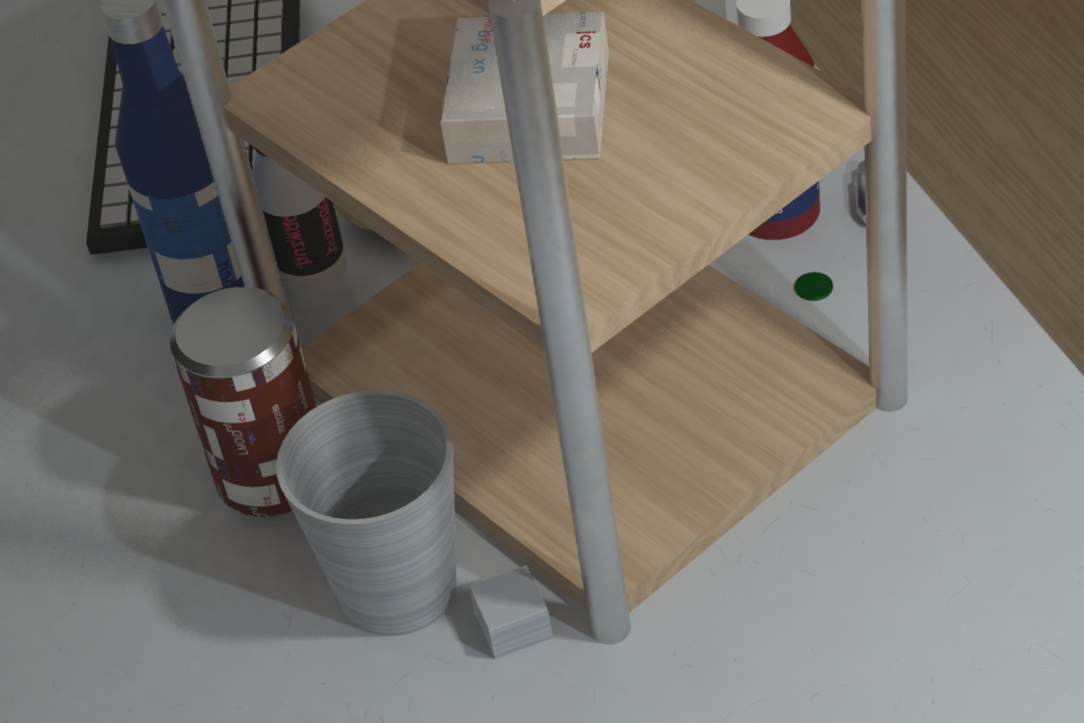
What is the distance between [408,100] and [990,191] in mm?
1677

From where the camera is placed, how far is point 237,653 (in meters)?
1.250

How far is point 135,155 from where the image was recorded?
1318 millimetres

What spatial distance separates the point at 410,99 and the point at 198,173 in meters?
0.170

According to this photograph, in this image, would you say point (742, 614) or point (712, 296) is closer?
point (742, 614)

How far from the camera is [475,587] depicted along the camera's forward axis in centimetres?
123.1

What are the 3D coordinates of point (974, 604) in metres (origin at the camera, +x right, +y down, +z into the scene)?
(0.222, 0.125, 1.217)

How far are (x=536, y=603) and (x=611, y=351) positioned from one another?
0.189 meters

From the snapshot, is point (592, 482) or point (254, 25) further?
point (254, 25)

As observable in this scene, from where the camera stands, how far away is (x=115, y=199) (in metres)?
1.489

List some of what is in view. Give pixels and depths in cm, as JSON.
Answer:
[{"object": "coin", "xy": [813, 286], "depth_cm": 138.6}, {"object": "bottle", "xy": [301, 237], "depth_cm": 138.1}]

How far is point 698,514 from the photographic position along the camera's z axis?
1259mm

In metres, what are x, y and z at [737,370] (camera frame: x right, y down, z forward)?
(0.109, 0.005, 1.328)

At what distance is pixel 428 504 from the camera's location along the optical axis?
1.172 metres

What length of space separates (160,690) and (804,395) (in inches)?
15.10

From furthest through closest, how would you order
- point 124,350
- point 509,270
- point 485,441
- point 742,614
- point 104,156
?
point 104,156, point 124,350, point 485,441, point 742,614, point 509,270

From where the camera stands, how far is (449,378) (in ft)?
4.428

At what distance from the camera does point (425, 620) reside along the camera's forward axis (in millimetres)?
1242
